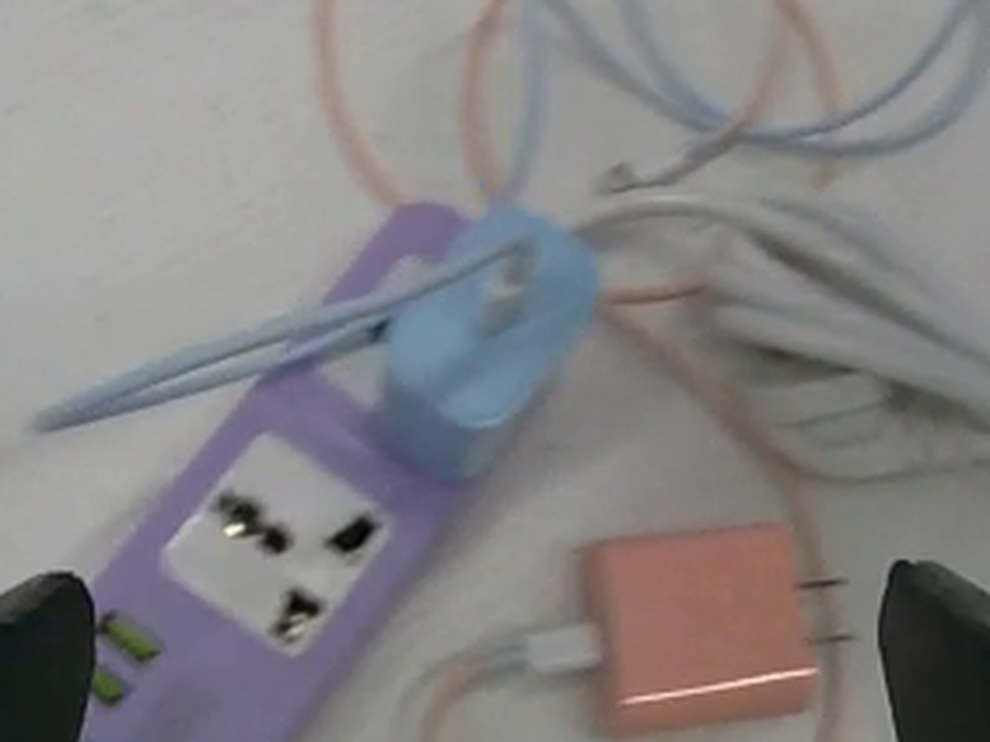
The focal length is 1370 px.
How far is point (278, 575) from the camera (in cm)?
26.8
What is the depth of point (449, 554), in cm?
30.5
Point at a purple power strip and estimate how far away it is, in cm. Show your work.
Pixel: (187, 733)
Edge pixels: (98, 576), (300, 726)
Size in pixels = √((300 − 98)² + (726 − 576)²) = 252 px
Actual size ≈ 4.8 cm
Distance = focal length × actual size ÷ size in pixels = 1370 × 4.8 ÷ 252 = 26.1 cm
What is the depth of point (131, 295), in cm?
30.9
